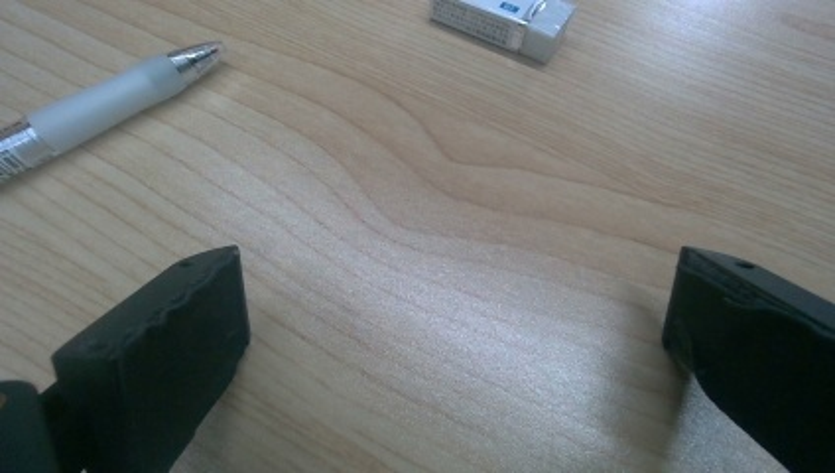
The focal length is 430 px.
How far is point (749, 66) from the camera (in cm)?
13.5
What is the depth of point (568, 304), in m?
0.101
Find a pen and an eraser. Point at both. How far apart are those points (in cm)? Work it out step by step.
Pen: at (97, 97), depth: about 11.8 cm
Eraser: at (503, 20), depth: about 13.1 cm
Difference in the image plane: about 11.8 cm
Depth difference = 13.1 - 11.8 = 1.3 cm
Total distance = sqrt(difference in the image plane^2 + depth difference^2) = sqrt(11.8^2 + 1.3^2) = 11.9 cm
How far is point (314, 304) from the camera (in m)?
0.101
